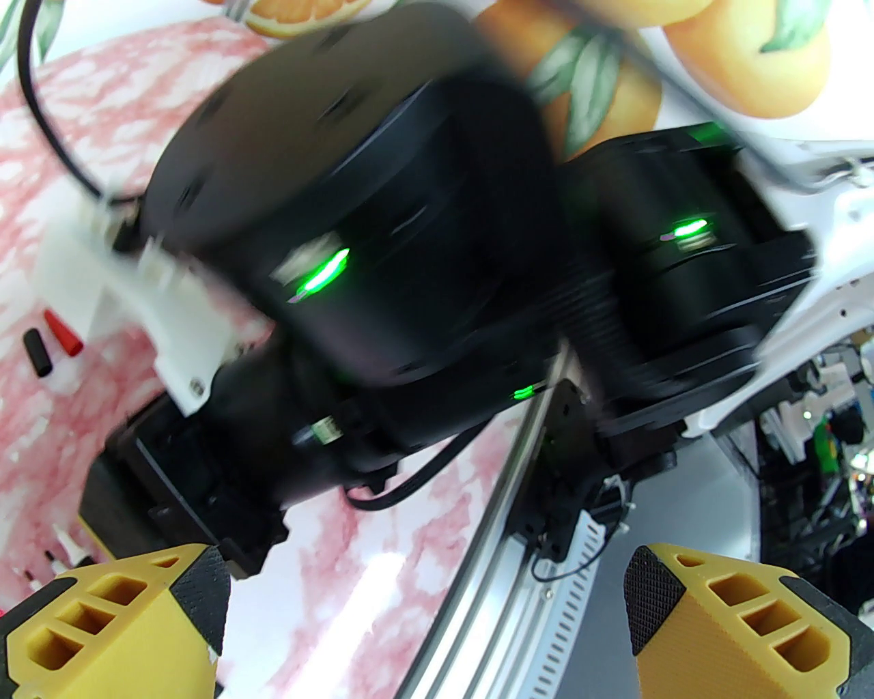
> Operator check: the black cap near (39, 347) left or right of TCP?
Left
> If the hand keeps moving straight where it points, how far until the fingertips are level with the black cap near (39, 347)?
0.136 m
